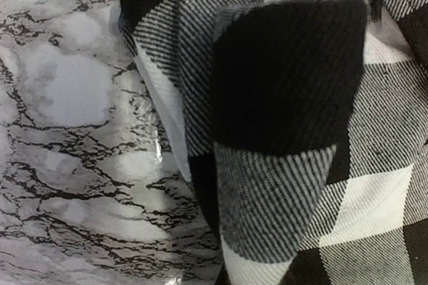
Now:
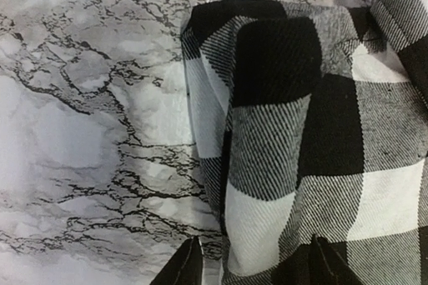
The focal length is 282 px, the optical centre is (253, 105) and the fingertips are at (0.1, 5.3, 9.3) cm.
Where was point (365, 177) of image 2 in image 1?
[350, 183]
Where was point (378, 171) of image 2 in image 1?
[366, 175]
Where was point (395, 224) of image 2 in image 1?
[376, 225]
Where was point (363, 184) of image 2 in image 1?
[345, 191]
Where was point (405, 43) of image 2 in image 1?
[408, 9]
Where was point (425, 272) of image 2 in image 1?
[417, 274]
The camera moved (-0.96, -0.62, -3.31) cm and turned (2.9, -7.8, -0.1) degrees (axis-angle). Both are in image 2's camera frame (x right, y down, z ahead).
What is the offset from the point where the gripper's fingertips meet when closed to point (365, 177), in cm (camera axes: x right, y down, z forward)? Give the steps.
Match in image 1: (350, 183)
Lens distortion: too large to triangulate
Depth ≈ 10.0 cm
Right of the camera ≈ 4.3 cm
Down from the camera ≈ 2.7 cm
Offset = (right, down, depth) − fingertips = (4.3, 2.7, 10.0) − (0.1, 5.3, 9.3) = (4.2, -2.6, 0.7) cm
Between the fingers? no
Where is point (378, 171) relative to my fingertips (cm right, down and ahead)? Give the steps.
Match in image 1: (366, 175)
Lens distortion: too large to triangulate
Depth ≈ 10.2 cm
Right of the camera ≈ 5.0 cm
Down from the camera ≈ 2.6 cm
Offset = (right, down, depth) − fingertips = (5.0, 2.6, 10.2) − (0.1, 5.3, 9.3) = (4.9, -2.7, 0.9) cm
Between the fingers? no
